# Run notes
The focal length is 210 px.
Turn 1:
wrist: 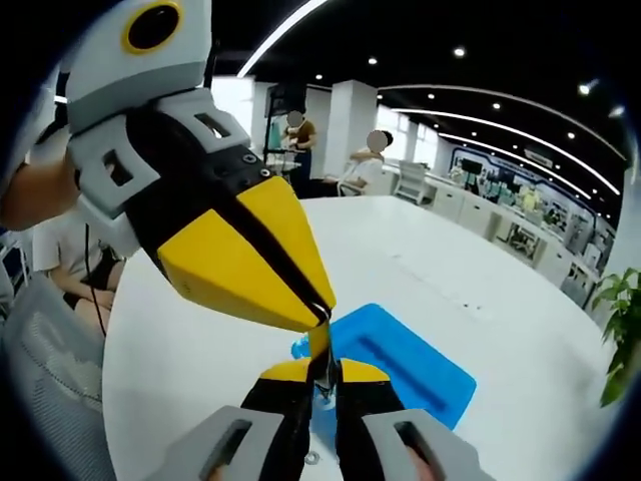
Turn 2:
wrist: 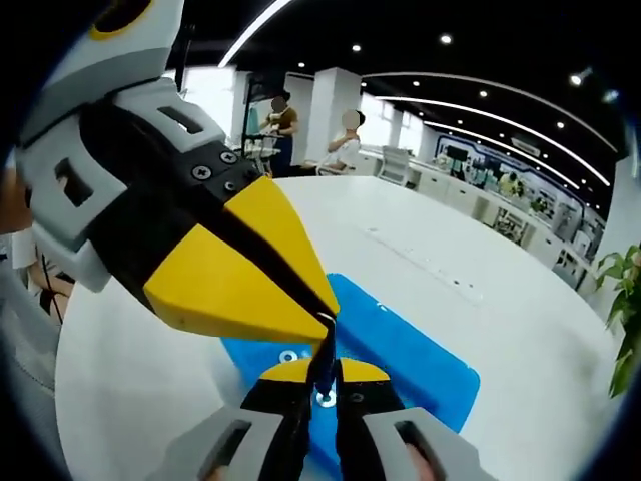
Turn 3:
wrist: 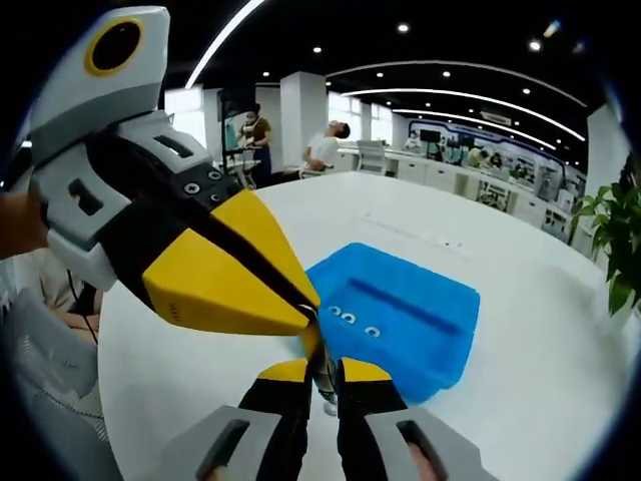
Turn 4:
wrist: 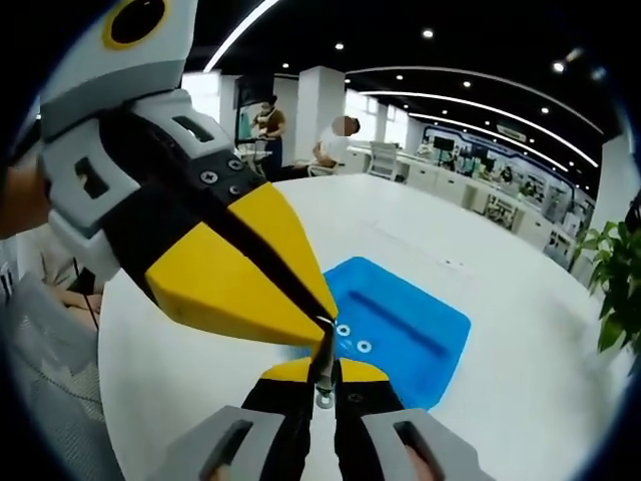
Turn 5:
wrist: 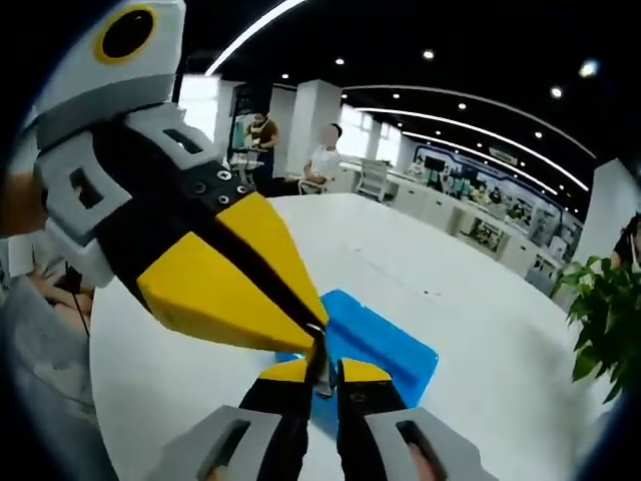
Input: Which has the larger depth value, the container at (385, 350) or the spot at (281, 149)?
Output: spot at (281, 149)
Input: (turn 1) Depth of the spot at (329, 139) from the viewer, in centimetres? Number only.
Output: 360.0
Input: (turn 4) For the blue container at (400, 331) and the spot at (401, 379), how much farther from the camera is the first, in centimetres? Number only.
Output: 5.5
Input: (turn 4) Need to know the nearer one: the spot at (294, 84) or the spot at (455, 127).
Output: spot at (294, 84)
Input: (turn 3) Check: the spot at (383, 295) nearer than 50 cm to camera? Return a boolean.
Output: true
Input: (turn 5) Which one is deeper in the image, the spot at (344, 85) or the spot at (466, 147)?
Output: spot at (466, 147)
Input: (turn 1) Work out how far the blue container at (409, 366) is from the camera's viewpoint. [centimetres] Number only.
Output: 21.3
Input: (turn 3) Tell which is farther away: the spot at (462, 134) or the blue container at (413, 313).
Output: spot at (462, 134)
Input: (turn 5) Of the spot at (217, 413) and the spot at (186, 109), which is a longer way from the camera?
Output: spot at (186, 109)
